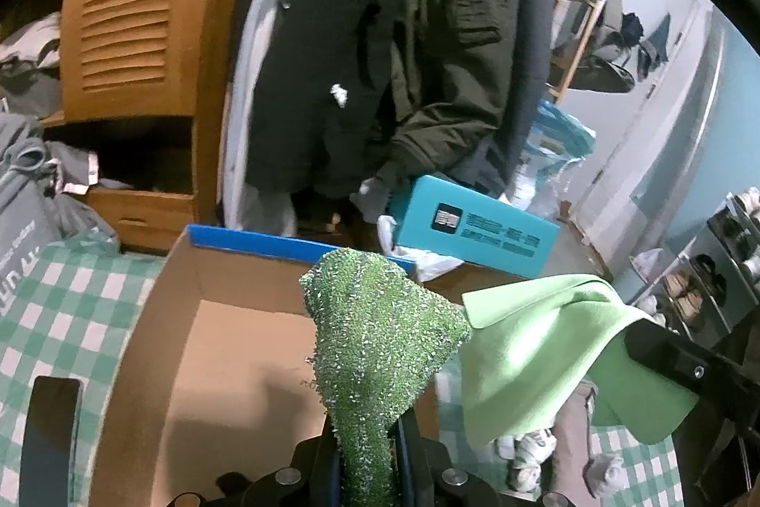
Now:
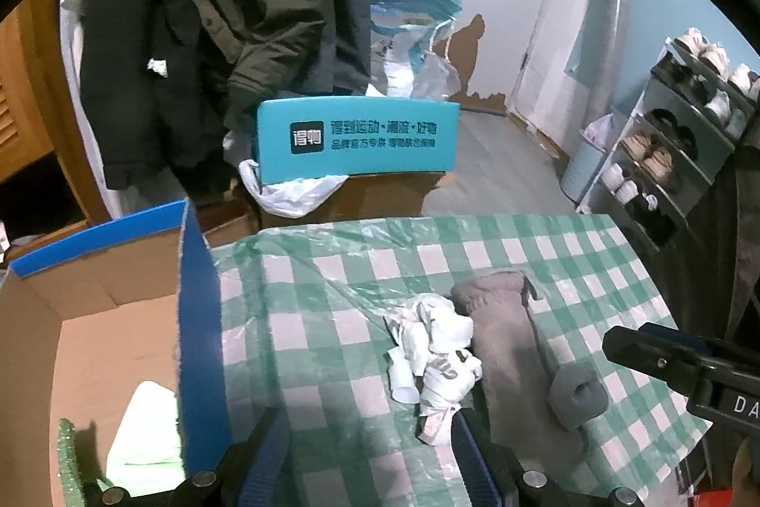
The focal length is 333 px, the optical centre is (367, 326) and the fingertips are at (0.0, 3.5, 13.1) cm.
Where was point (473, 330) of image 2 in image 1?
[556, 418]
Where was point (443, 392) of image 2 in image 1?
[535, 454]
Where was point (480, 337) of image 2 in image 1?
[559, 423]
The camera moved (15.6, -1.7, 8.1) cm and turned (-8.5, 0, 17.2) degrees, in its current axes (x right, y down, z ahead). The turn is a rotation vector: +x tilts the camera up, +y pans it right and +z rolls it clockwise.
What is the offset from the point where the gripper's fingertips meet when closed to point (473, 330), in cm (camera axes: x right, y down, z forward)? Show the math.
Same point in image 1: (556, 418)
Lens distortion: too large to triangulate
Depth by eye: about 28.5 cm
Right of the camera: about 9.4 cm
Down from the camera: about 0.3 cm
From the fingertips = (right, down, depth) - fingertips = (9.4, 0.3, 28.5) - (0.0, 3.5, 13.1) = (9.4, -3.2, 15.4) cm
Between the fingers? no
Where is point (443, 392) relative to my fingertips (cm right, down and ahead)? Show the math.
Same point in image 1: (535, 454)
Lens distortion: too large to triangulate
Depth by eye: about 25.0 cm
Right of the camera: about 5.9 cm
Down from the camera: about 5.1 cm
From the fingertips = (right, down, depth) - fingertips = (5.9, 5.1, 25.0) - (0.0, 3.5, 13.1) = (5.9, 1.6, 11.9) cm
Between the fingers? no
